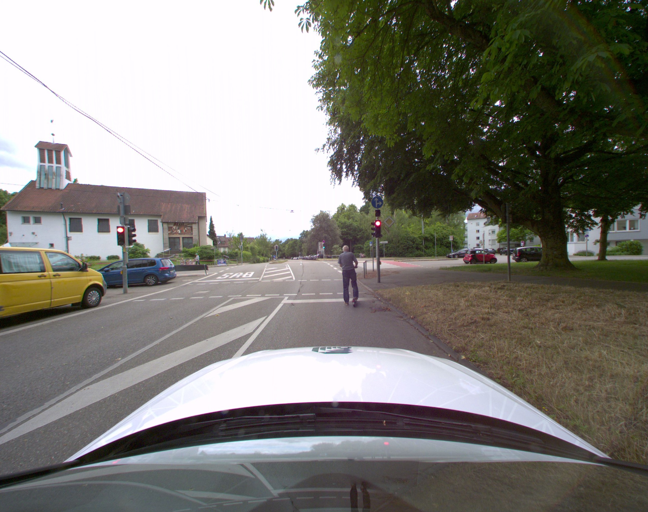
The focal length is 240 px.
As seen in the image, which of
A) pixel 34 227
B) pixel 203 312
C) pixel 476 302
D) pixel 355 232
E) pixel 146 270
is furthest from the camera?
pixel 355 232

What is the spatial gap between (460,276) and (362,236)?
165ft

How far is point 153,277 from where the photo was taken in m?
13.8

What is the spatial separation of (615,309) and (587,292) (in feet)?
6.25

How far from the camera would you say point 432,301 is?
19.3ft

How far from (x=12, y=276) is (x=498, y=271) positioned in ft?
60.7

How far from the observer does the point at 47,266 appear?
6.63 m

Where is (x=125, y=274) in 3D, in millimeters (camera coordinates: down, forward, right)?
(921, 11125, -9339)

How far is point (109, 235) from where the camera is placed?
39.4m

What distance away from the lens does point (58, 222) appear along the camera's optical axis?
3672 cm

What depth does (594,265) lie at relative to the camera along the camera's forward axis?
13921mm

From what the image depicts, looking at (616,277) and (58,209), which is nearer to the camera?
(616,277)

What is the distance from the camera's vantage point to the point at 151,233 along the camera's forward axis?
42.0m

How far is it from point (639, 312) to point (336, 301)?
20.3 feet

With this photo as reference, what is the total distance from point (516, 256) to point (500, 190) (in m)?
15.0

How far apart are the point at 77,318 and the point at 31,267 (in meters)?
1.70

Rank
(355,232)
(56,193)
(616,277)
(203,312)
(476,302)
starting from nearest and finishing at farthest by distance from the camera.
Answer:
(476,302) < (203,312) < (616,277) < (56,193) < (355,232)

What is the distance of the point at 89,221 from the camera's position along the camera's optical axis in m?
38.3

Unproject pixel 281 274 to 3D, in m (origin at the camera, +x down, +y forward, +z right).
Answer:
(1.44, 17.87, -3.46)

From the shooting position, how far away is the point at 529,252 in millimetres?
23426

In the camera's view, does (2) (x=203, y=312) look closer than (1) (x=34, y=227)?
Yes

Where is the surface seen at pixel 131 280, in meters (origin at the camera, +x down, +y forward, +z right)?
(1.41, 13.53, -11.01)

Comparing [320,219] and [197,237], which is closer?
[197,237]
